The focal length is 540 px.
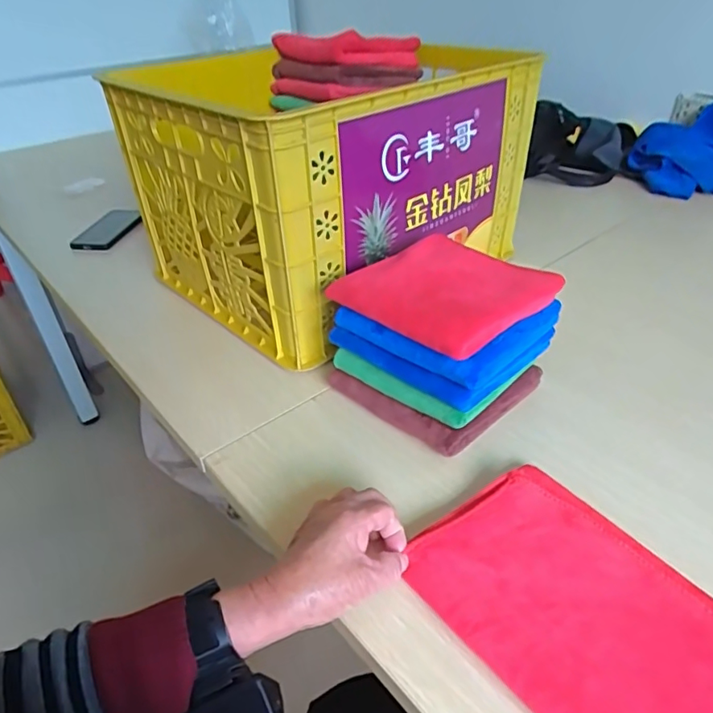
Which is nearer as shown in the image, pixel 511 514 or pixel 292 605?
pixel 292 605

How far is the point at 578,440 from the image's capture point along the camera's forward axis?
53.6 cm

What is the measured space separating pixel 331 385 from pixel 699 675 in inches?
15.46

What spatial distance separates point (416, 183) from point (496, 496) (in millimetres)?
378

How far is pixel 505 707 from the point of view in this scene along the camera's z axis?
0.344 metres

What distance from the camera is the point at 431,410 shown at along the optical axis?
1.685ft

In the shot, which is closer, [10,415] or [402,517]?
[402,517]

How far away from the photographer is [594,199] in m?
1.099

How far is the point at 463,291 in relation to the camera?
50.7 centimetres

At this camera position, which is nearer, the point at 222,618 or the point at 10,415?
the point at 222,618

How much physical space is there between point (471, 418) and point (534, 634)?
196 millimetres

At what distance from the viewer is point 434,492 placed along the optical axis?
19.24 inches

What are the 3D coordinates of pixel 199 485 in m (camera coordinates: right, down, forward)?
(-0.385, 0.318, 1.320)

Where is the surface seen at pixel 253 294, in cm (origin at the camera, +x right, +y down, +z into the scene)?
(-12.8, -7.7, 66.5)

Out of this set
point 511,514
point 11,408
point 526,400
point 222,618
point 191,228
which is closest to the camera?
point 222,618

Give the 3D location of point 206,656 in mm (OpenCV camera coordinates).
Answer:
(-94, 188, 337)

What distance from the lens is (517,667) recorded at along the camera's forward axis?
0.340 metres

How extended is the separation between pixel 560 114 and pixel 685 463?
3.844ft

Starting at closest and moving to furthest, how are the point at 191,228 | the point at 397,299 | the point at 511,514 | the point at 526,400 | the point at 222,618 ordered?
the point at 222,618
the point at 511,514
the point at 397,299
the point at 526,400
the point at 191,228

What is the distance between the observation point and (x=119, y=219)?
1197 millimetres

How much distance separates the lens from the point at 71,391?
1865 mm

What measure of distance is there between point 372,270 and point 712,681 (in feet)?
1.369

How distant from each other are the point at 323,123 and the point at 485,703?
1.630ft
